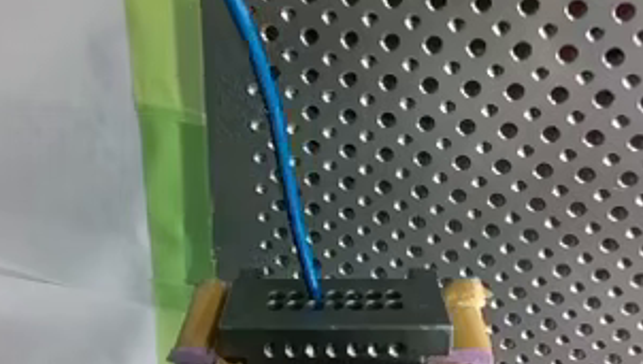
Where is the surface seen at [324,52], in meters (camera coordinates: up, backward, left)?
(0.064, -0.317, -0.002)

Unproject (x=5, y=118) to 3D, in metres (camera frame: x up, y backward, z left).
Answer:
(0.038, -0.392, 0.190)

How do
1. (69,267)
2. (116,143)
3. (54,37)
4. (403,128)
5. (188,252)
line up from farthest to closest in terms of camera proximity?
(69,267)
(188,252)
(116,143)
(54,37)
(403,128)

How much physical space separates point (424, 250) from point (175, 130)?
156 mm

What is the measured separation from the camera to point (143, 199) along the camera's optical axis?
0.39 meters

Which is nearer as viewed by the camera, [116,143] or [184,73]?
[184,73]

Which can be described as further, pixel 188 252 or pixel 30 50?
pixel 188 252

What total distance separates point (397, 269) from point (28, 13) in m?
0.25

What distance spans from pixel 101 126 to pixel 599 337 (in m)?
0.31

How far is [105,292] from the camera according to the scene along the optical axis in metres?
0.44

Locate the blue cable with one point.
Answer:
(273, 120)

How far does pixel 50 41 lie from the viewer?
0.35 m

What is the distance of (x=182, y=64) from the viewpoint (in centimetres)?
33.9

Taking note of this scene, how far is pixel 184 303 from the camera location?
0.43 meters

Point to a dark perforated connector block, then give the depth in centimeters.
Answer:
[337, 307], 11.7 centimeters

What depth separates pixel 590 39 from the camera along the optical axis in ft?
0.94

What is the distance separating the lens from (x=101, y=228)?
1.361 ft

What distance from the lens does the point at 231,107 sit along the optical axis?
34.5 cm

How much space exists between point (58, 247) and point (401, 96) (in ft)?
0.86
